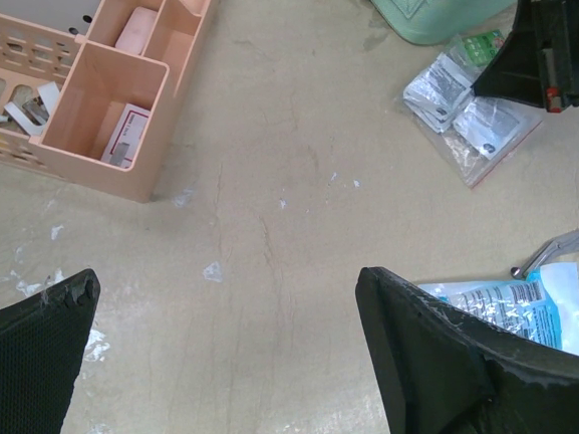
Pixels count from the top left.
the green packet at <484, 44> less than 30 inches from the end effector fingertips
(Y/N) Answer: Y.
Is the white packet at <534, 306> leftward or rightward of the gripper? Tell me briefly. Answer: The white packet at <534, 306> lies to the gripper's right.
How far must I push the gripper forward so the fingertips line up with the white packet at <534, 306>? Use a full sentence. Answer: In the gripper's forward direction, the gap from the tips to the white packet at <534, 306> measures 10 centimeters.
